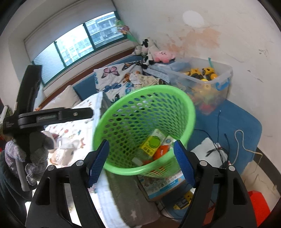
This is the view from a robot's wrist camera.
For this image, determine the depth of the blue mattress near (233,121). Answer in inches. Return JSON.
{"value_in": 18.1}
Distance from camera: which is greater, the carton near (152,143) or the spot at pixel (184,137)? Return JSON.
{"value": "carton near (152,143)"}
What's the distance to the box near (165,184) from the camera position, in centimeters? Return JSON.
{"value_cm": 34.3}
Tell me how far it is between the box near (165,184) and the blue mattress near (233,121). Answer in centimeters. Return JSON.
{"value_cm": 51.7}
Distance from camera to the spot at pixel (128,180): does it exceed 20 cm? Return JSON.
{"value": true}
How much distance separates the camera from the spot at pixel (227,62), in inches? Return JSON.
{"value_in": 18.8}
